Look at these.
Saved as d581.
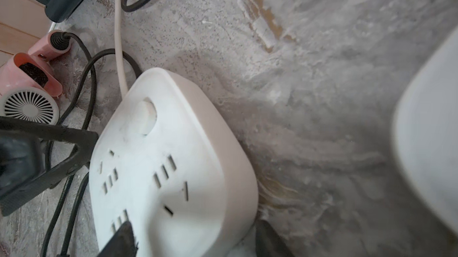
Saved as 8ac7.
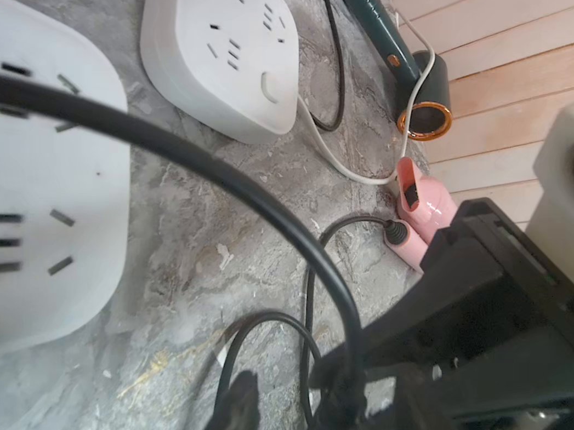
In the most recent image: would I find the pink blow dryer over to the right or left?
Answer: right
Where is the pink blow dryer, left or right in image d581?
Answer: left
